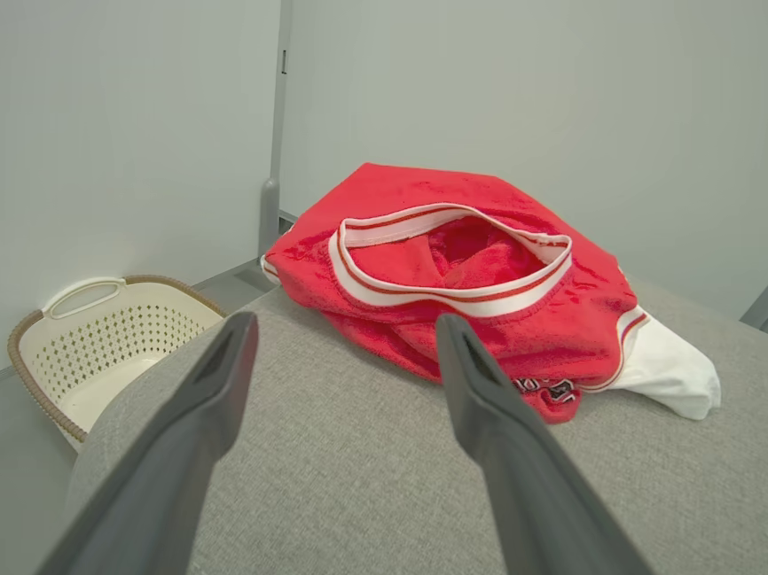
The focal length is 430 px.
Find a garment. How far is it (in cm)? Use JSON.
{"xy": [422, 242], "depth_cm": 30.8}
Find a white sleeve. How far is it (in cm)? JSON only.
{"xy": [666, 370], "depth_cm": 27.2}
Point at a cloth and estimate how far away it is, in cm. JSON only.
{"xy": [347, 550], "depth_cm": 20.0}
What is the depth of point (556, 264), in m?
0.249
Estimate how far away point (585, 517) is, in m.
0.061
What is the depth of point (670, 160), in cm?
63.7
